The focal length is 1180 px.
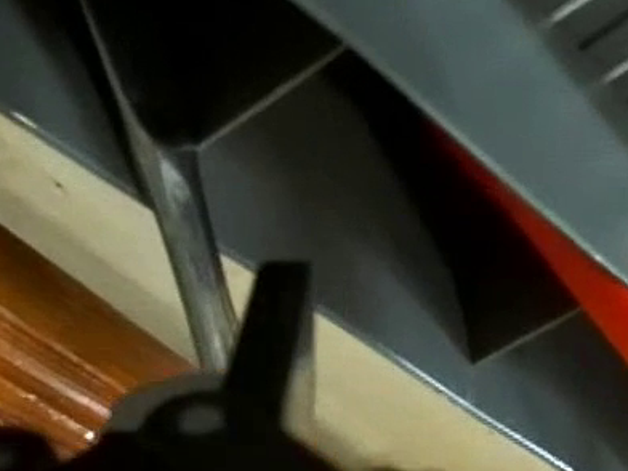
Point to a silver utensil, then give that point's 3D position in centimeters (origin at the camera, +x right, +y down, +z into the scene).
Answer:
[196,255], at (-2.2, 0.4, 22.3)

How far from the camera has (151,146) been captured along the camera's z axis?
8.65 inches

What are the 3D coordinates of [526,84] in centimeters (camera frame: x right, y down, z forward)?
(5.0, -3.6, 27.2)

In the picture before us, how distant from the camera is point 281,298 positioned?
0.144 metres

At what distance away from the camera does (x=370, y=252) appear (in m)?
0.275

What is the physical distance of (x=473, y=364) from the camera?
28.9 cm

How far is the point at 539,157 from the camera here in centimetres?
24.9

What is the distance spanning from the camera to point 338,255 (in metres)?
0.264

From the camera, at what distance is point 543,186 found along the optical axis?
0.239 meters

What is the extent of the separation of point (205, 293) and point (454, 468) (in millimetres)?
442

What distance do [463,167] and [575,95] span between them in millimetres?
41

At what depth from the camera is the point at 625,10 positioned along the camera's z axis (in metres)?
0.333

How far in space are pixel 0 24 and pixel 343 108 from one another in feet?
0.330

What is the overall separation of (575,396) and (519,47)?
0.100 metres

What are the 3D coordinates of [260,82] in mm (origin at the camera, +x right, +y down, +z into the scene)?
(-10, -29, 221)
